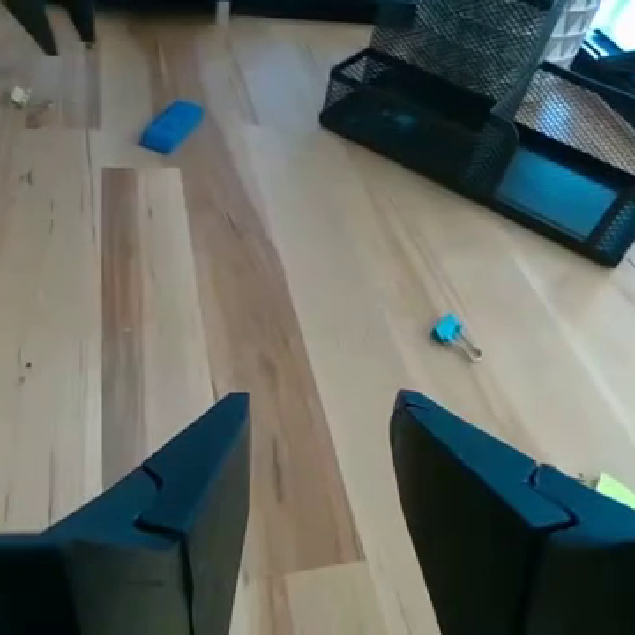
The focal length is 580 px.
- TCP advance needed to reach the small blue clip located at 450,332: 16 centimetres
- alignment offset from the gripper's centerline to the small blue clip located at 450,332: right by 7 centimetres, then down by 5 centimetres
